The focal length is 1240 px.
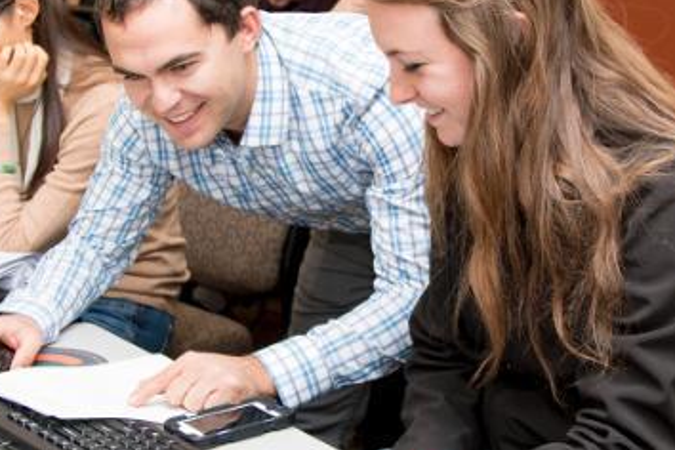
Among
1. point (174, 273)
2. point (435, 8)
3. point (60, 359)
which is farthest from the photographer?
point (174, 273)

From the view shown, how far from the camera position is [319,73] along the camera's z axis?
1772mm

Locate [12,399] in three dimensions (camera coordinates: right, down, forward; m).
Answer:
(-0.36, 0.19, 1.39)

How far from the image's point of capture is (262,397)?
149 cm

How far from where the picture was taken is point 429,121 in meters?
1.37

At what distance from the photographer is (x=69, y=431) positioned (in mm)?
1308

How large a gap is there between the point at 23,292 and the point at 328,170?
0.46 m

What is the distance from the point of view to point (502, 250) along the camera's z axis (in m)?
1.32

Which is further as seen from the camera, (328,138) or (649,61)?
(328,138)

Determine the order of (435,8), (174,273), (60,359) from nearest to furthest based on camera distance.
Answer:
(435,8) < (60,359) < (174,273)

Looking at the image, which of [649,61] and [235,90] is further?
[235,90]

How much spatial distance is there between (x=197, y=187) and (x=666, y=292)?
919 mm

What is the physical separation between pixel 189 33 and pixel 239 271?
1.01m

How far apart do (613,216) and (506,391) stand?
0.93 ft

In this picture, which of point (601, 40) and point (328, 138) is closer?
point (601, 40)

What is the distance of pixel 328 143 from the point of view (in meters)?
1.77

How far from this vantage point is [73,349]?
1663 millimetres

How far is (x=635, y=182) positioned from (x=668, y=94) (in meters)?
0.13

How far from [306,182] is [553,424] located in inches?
24.0

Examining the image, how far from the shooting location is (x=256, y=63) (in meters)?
1.77

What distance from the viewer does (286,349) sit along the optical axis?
1569mm

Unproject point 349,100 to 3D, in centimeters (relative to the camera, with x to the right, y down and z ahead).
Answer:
(2, -18, 175)

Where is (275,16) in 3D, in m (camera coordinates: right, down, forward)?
(-0.09, -0.32, 1.90)
